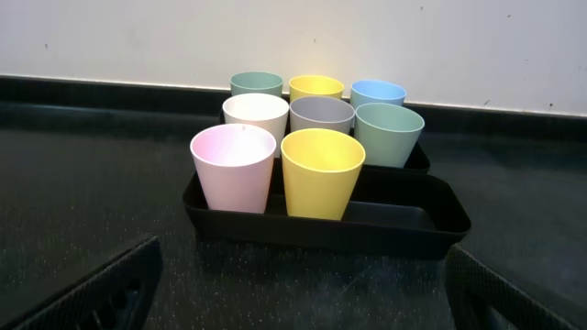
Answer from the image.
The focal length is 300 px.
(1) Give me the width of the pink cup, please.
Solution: About 2.6 inches across.
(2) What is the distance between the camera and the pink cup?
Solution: It's roughly 9.5 inches from the lens.
